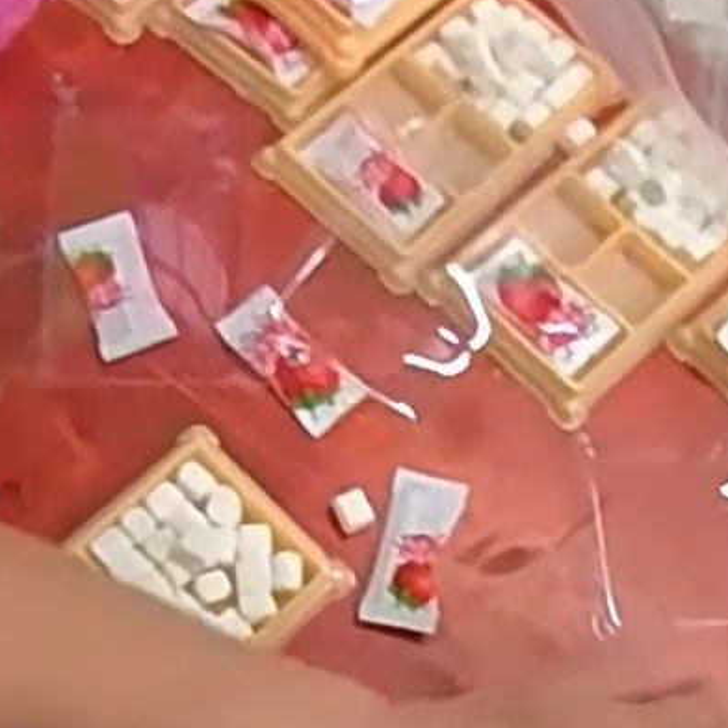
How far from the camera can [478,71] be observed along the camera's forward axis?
0.539m

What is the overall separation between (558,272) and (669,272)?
1.80 inches

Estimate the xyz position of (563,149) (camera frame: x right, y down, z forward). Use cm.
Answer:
(8.0, -8.6, 53.8)

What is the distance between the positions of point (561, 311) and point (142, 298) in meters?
0.158

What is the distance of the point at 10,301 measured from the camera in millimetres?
489

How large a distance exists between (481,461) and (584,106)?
165 mm

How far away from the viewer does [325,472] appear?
47.0 centimetres

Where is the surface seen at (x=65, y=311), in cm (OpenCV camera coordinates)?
(-11.3, -2.0, 48.8)

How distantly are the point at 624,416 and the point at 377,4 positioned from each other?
0.622 ft

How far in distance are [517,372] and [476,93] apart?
0.123 metres

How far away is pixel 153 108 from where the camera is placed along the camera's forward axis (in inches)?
21.01

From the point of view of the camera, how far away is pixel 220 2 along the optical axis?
1.792 feet

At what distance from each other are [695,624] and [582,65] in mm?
236

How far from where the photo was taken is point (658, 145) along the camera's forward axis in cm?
53.8

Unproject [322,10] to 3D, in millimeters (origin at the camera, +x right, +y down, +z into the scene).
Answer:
(-17, -140, 528)

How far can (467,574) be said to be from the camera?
0.458 m

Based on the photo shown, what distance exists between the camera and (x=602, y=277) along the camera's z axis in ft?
1.676

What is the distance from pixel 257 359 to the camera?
18.94 inches
